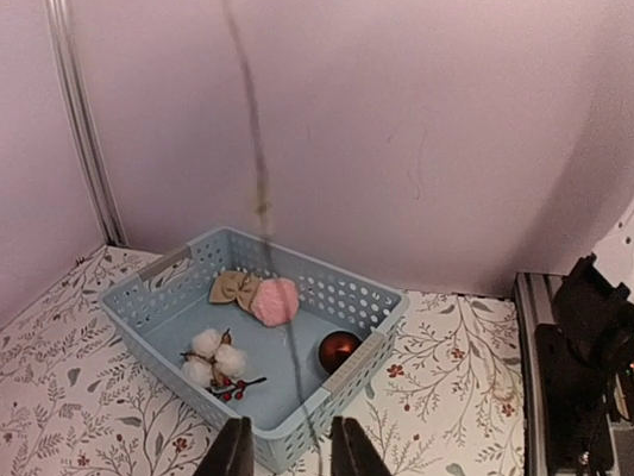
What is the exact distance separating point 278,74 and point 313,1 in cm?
10.9

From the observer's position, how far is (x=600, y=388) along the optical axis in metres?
0.31

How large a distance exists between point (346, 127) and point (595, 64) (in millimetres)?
338

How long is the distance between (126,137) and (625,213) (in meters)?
0.70

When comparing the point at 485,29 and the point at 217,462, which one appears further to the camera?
the point at 485,29

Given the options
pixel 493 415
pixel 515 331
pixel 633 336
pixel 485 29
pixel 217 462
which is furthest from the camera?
pixel 515 331

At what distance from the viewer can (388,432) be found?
0.35 metres

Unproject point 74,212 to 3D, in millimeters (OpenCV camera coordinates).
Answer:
(-447, -46, 656)

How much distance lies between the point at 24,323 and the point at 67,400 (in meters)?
0.20

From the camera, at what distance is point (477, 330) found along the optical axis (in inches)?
18.14

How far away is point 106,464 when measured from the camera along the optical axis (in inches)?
12.53

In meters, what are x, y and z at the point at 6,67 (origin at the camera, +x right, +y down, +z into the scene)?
(-0.485, -0.269, 0.467)

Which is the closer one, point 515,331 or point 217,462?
point 217,462

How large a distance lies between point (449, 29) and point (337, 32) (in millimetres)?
138

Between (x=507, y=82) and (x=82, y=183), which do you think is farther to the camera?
(x=82, y=183)

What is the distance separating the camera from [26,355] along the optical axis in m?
0.44

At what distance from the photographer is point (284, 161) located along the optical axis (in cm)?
57.3

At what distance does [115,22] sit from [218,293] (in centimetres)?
45.8

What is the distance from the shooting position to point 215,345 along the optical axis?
1.377ft

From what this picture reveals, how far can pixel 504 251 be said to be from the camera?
544 mm

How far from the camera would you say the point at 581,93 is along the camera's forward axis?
1.336ft

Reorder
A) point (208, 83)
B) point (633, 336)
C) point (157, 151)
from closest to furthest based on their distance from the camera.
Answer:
point (633, 336)
point (208, 83)
point (157, 151)

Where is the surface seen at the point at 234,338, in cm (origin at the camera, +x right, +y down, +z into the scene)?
(-9.8, 12.1, 47.2)
